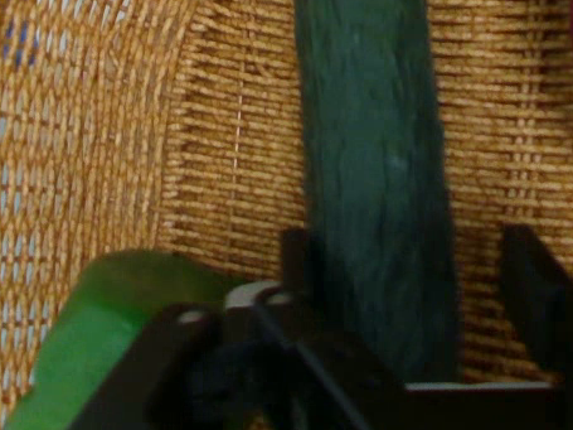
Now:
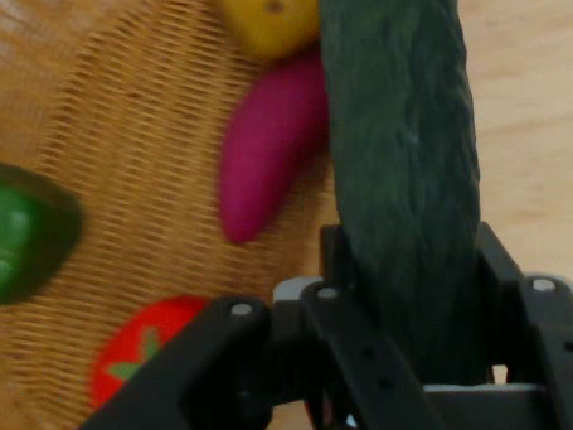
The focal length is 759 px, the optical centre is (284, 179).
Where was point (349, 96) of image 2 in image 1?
moved
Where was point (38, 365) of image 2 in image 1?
out of view
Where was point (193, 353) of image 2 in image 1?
on the gripper
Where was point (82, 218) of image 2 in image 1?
hidden
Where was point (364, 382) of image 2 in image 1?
on the gripper
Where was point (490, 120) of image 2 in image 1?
out of view
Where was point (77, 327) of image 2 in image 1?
out of view
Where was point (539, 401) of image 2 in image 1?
on the gripper
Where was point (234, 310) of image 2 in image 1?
on the gripper
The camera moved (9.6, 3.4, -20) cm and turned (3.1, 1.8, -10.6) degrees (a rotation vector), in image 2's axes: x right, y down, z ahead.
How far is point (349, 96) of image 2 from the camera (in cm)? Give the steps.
Match in image 1: it moved, so can't triangulate
Depth by eye ≈ 16.8 cm
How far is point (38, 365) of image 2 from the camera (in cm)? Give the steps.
Match in image 1: out of view, so can't triangulate
Depth by eye ≈ 44.1 cm
